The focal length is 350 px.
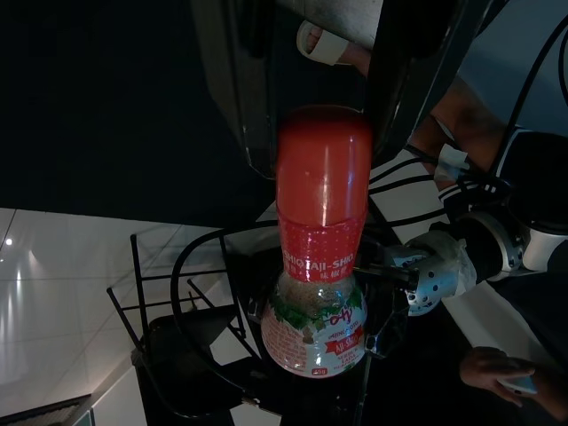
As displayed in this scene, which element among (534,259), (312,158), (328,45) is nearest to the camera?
(312,158)

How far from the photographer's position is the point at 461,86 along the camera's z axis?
923 mm

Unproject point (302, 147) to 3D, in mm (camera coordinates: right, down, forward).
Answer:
(4, -17, 86)

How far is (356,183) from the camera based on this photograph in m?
0.099

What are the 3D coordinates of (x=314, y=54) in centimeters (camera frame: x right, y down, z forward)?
(7.8, -42.3, 90.8)

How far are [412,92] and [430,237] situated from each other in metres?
0.271

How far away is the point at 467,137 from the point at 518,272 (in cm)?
67.9

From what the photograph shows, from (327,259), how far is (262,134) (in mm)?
48

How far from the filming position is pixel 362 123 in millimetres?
87

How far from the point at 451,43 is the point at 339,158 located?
33 millimetres

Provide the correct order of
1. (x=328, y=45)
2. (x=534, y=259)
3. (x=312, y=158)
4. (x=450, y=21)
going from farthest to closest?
(x=328, y=45) → (x=534, y=259) → (x=312, y=158) → (x=450, y=21)

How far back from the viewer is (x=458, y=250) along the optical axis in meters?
0.301

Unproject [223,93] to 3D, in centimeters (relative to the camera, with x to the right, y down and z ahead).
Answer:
(-1.2, -2.5, 7.0)

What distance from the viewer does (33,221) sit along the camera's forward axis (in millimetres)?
1031

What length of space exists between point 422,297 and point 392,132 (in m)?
0.236

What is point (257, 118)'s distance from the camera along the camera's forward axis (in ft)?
0.242

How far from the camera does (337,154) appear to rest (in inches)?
3.35

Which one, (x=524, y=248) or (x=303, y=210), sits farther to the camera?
(x=524, y=248)

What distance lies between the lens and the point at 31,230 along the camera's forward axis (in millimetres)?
1054

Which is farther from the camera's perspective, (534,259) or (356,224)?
(534,259)

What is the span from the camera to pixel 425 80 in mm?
67

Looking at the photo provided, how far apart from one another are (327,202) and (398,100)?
0.035m

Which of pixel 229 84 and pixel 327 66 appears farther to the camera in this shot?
pixel 327 66
